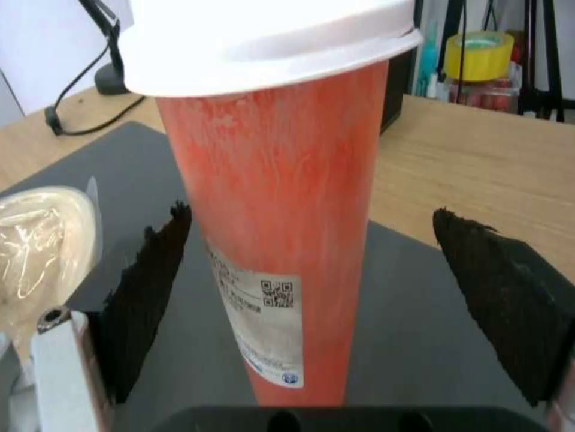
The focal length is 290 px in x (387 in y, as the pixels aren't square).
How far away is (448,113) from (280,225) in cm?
43.2

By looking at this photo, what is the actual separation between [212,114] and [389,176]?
307mm

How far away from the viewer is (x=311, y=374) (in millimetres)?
130

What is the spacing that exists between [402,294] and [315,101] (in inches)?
7.96

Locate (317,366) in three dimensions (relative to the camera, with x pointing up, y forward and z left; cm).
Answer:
(-5.0, 12.9, -1.3)

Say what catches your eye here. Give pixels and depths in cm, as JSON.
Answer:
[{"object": "bowl", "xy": [42, 240], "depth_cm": 24.8}, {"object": "cup", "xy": [281, 198], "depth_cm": 8.0}]

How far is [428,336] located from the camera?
214mm

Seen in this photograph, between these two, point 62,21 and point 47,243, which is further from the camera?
point 62,21

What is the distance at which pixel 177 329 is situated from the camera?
24.1 cm

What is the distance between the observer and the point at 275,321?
10.8cm

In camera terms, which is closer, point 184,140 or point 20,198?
point 184,140

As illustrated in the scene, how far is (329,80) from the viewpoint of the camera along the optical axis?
66 mm

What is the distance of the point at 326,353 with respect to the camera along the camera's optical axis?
0.127 metres

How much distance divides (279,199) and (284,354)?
61 mm

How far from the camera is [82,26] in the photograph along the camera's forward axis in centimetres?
85.3

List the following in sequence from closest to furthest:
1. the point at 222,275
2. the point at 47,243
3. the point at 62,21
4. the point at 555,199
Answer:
the point at 222,275
the point at 47,243
the point at 555,199
the point at 62,21

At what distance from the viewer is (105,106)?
590 millimetres

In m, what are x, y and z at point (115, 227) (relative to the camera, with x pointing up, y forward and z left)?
(-0.011, 0.333, 0.199)
